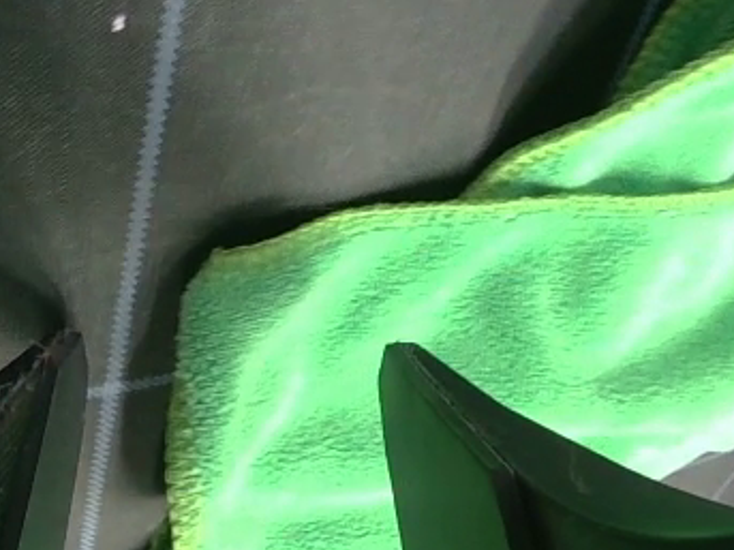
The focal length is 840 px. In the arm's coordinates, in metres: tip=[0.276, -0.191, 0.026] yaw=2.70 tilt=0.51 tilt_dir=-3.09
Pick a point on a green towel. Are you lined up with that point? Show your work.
Green towel: at (687, 270)
Where the gripper would land: (213, 331)
Error right in the picture ≈ 0.107 m
Error up in the picture ≈ -0.011 m (measured parallel to the ground, though from here the point appears above the landing spot)
Picture right, in the arm's axes = (cos(yaw), sin(yaw)) = (cos(2.70), sin(2.70)) = (-0.904, 0.427)
Picture up, in the arm's axes = (-sin(yaw), cos(yaw)) = (-0.427, -0.904)
Move = error right × picture right + error up × picture up = 0.107 × (-0.904, 0.427) + (-0.011) × (-0.427, -0.904) = (-0.092, 0.056) m
Target = tip + move = (0.276, -0.191) + (-0.092, 0.056) = (0.184, -0.135) m
Distance to move = √((-0.092)² + 0.056²) = 0.108 m
Lined up (within 0.02 m)? 0.108 ≥ 0.02, so no
